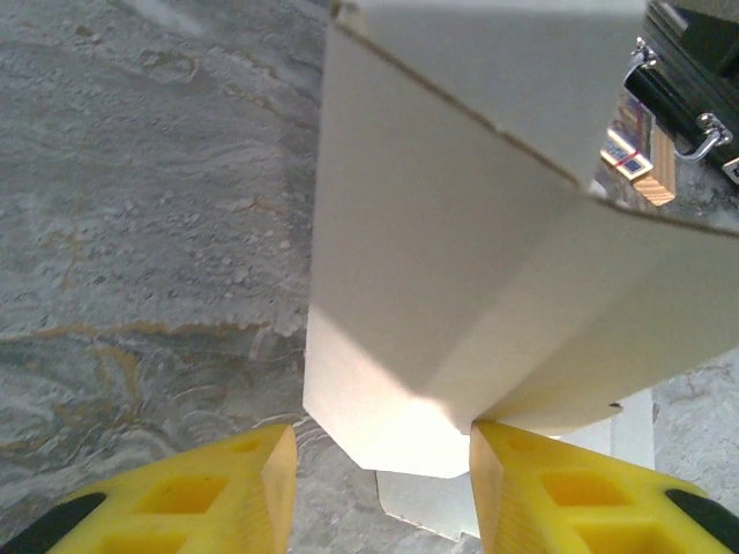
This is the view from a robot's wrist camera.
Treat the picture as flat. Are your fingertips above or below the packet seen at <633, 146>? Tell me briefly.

The fingertips appear below the packet seen at <633, 146> in the picture.

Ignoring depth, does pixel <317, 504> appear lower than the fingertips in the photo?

Yes.

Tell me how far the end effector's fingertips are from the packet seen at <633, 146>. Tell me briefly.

About 311 mm.

